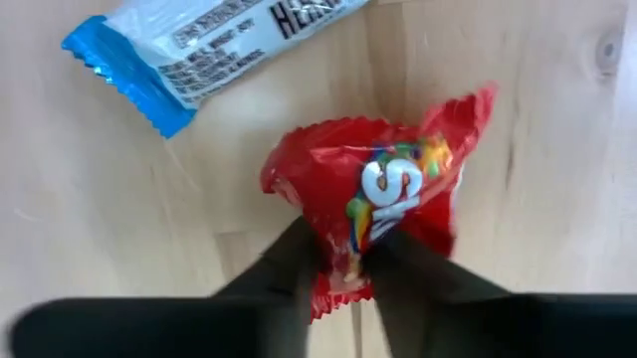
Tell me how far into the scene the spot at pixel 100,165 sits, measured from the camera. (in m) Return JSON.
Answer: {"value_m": 0.089}
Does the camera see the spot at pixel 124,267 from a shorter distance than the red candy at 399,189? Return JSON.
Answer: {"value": false}
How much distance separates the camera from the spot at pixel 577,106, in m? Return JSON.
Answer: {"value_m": 0.090}
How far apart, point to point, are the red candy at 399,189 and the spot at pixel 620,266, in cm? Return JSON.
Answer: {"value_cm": 9.4}
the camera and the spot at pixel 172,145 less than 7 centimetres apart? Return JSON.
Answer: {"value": false}
